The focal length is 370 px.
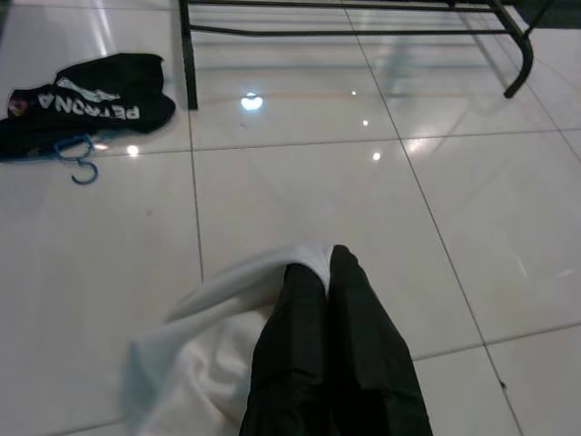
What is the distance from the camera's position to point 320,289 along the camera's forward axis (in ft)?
0.263

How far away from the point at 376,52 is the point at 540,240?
74.4 centimetres

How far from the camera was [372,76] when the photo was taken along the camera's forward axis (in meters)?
1.125

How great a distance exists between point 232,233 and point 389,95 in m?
0.651

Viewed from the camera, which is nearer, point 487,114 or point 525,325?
point 525,325

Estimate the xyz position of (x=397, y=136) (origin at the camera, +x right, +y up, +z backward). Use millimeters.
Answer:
(290, 220, -1018)

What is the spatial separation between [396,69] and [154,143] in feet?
2.552

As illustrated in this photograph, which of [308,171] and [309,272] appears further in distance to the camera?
[308,171]

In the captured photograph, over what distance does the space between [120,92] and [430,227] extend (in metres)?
0.822

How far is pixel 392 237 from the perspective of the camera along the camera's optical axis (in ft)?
2.823

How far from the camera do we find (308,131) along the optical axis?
0.970 metres

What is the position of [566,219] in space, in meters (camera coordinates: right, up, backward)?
(0.732, -0.008, -0.976)

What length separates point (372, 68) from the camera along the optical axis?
114.7cm

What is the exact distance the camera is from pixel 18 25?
96.9 cm

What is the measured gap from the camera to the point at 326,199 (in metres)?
0.879

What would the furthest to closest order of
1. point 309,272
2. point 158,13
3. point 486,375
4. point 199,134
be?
point 158,13
point 199,134
point 486,375
point 309,272

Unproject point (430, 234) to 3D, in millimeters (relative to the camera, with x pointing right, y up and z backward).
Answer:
(333, -44, -883)

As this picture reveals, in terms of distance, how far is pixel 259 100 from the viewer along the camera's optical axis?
3.253 feet

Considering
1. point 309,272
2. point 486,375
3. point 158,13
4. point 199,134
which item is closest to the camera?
point 309,272

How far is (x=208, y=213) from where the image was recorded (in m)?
0.811

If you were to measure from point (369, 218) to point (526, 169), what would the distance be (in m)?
0.535

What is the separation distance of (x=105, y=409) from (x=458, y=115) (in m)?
1.143

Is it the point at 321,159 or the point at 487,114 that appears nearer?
the point at 321,159
